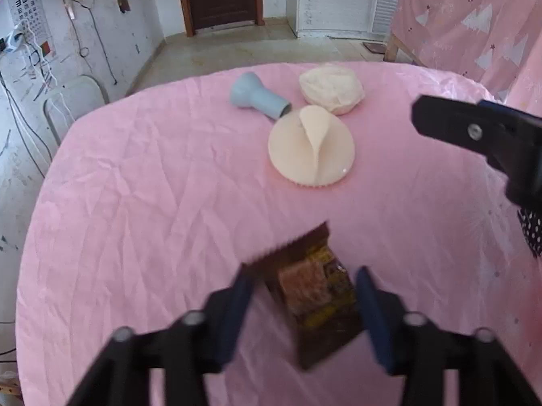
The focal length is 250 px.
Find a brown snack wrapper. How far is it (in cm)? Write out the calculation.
Position in the image: (305, 278)
Endpoints: (284, 313), (349, 278)
Size in the image = √((349 - 284)² + (313 - 278)²) = 74 px
Real size ≈ 3.4 cm
Depth = focal length × real size / size in the image = 250 × 3.4 / 74 = 11.5 cm
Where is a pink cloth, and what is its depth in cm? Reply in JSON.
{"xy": [164, 190], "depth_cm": 15.1}
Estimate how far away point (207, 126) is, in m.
0.184
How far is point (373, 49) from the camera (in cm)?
189.8
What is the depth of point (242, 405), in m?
0.089
